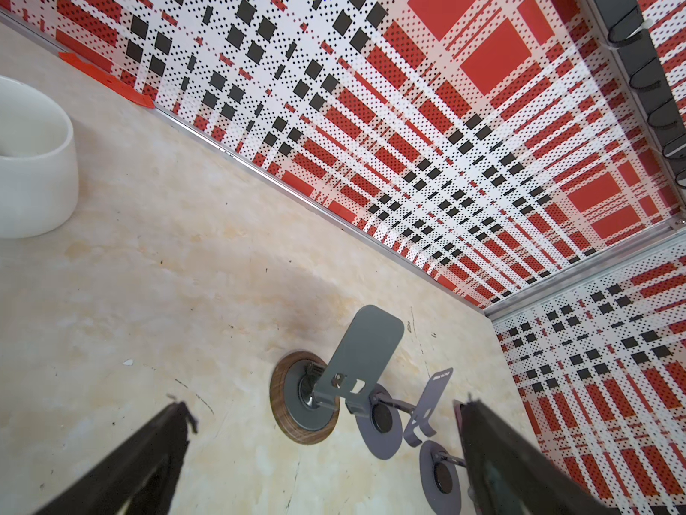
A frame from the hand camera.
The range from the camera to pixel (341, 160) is 55 centimeters.
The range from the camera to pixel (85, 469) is 19 centimeters.
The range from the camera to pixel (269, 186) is 49 centimeters.
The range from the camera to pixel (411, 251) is 74 centimeters.
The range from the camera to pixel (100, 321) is 24 centimeters.
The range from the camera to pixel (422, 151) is 54 centimeters.
